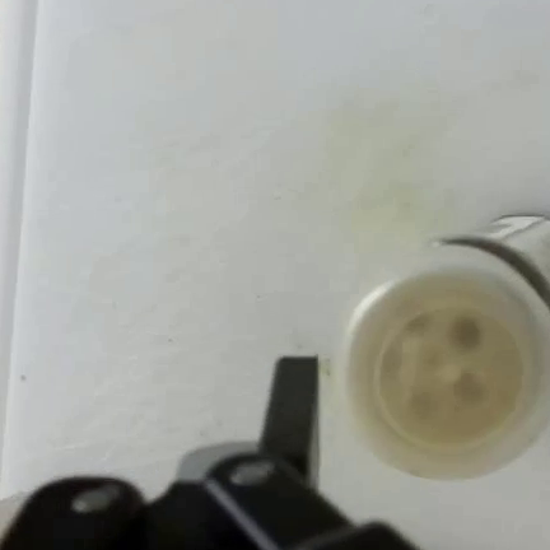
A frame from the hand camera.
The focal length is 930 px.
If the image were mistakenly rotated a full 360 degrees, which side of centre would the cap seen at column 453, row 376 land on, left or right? right
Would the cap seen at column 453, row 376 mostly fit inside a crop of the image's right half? yes
